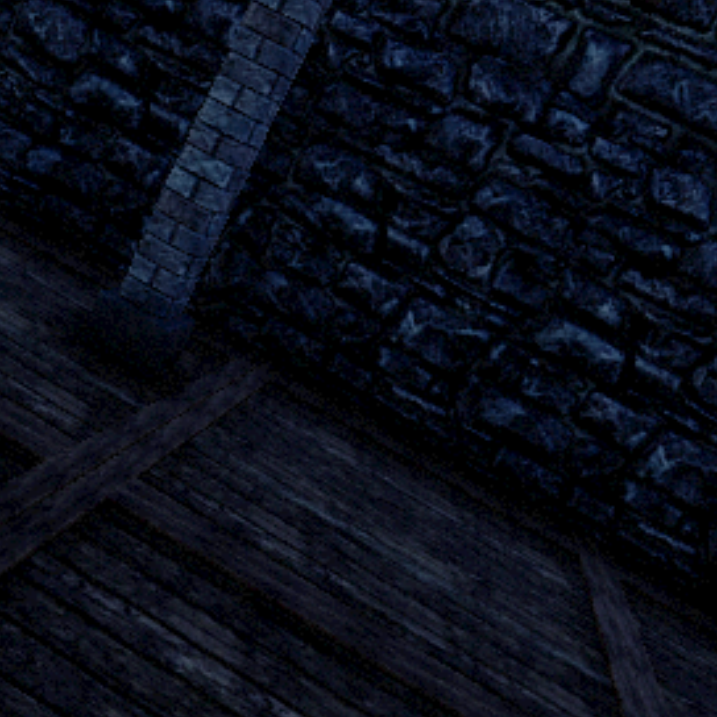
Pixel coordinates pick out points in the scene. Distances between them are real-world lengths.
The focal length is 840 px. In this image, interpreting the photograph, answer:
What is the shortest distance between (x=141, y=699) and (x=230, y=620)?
2.32 ft

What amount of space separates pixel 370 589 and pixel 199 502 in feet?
3.19

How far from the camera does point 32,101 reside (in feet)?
24.1

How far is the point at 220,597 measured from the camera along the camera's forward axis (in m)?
3.51

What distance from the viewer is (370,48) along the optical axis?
699 cm

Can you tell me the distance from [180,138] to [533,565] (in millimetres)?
4517

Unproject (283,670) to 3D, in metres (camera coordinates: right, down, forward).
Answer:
(-0.31, 1.21, 3.28)

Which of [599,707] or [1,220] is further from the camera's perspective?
[1,220]

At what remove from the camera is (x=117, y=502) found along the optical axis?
3.70 metres

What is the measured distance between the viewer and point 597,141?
6965mm

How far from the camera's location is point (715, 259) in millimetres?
6840

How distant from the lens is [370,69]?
6963mm

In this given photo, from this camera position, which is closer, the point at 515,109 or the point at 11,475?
the point at 11,475

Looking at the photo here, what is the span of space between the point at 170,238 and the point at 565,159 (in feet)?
11.0

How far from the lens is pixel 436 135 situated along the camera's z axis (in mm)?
6962

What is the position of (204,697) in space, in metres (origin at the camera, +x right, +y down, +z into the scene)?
(-0.55, 1.17, 2.89)

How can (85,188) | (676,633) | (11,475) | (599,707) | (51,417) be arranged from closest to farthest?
(11,475)
(51,417)
(599,707)
(676,633)
(85,188)

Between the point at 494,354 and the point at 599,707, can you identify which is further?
the point at 494,354

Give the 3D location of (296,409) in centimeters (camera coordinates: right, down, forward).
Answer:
(-50, 39, 639)

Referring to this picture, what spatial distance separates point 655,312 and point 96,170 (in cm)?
487

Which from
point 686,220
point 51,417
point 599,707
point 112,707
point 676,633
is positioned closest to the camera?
point 112,707

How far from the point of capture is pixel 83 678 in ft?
8.69

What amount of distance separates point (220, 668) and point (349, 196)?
4.74 meters
